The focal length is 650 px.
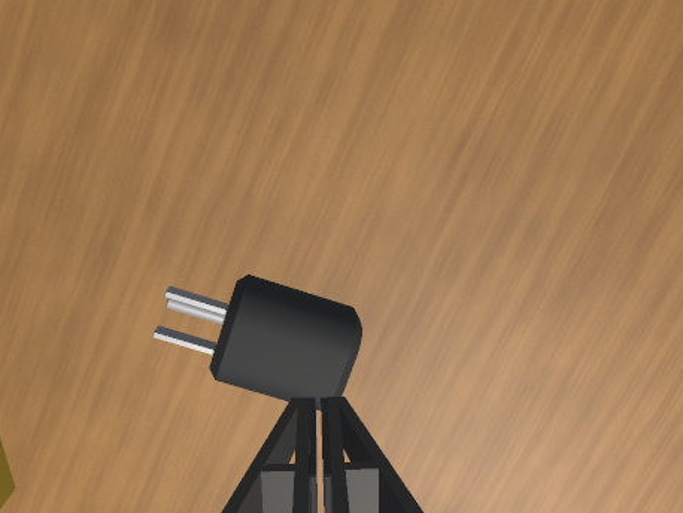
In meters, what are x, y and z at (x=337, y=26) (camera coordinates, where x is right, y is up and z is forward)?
(-0.001, 0.066, 0.190)

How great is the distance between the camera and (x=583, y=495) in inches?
9.05

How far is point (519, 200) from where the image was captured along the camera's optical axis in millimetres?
205

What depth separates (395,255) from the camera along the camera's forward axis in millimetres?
206

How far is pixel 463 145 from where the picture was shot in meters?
0.200

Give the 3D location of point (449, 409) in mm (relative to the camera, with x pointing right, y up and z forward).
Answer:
(36, -52, 219)

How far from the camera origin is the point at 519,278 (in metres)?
0.210

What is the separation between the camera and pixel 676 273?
0.701 ft

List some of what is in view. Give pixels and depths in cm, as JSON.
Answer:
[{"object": "charger", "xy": [273, 339], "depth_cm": 18.0}]

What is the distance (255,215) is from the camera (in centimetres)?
20.0

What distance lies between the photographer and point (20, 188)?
7.60 inches

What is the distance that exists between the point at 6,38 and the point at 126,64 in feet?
0.111

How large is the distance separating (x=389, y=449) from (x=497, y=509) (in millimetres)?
46
